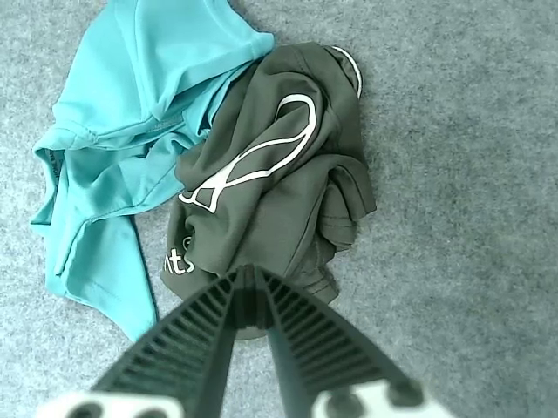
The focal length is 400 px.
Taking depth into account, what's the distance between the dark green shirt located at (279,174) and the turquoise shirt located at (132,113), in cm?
About 9.6cm
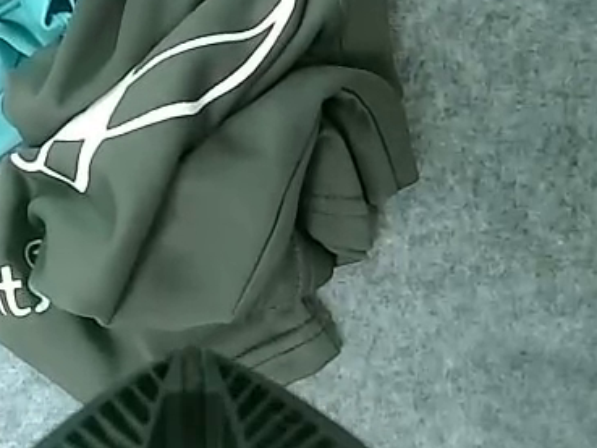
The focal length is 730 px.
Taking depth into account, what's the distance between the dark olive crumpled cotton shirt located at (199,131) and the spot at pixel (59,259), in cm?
About 5.1cm
